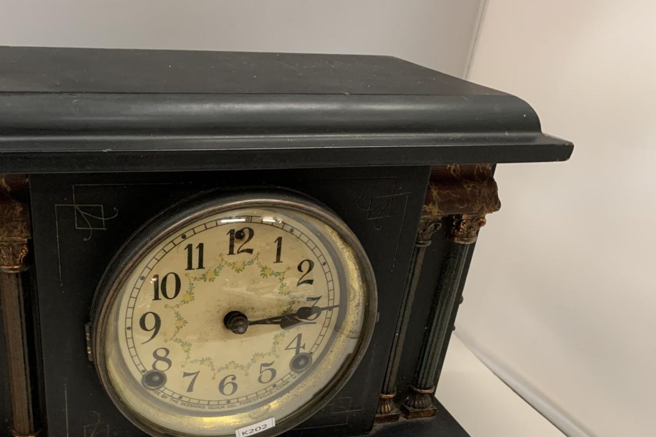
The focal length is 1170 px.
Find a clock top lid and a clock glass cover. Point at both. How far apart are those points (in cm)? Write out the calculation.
Clock top lid: at (194, 114), depth ≈ 60.5 cm
Clock glass cover: at (233, 319), depth ≈ 65.5 cm
Gap in the image plane ≈ 10.7 cm
Depth gap = 65.5 − 60.5 = 5.0 cm
Straight-line distance = √(gap in the image plane² + depth gap²) = √(10.7² + 5.0²) = 11.8 cm
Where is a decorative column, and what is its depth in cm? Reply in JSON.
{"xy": [11, 251], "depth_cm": 62.2}
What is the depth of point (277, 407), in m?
0.709
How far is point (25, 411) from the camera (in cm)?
68.1
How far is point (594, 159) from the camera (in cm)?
87.4
